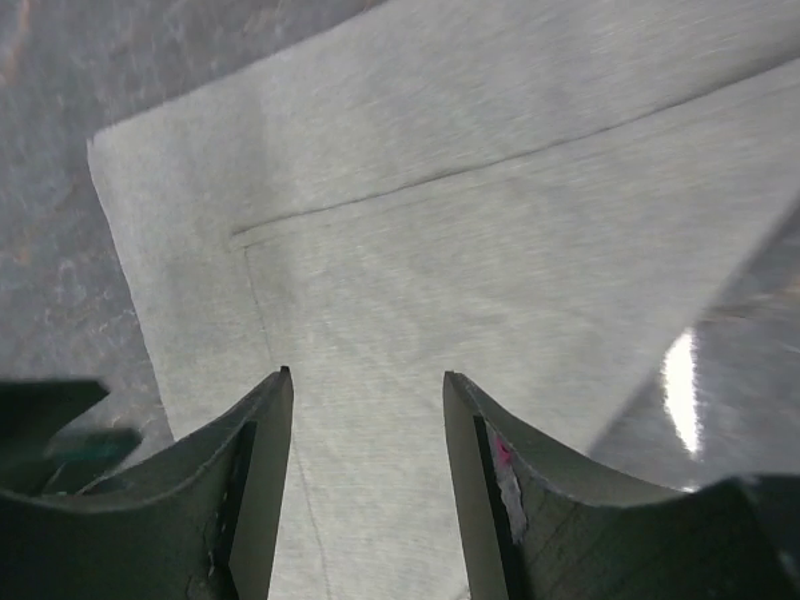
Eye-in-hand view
How far should I advance the hand so its fingertips are level with the cloth at (502, 186)?
=> 0.165 m
left/right distance from the fingertips to the cloth at (502, 186)
=> Right: 0.076 m
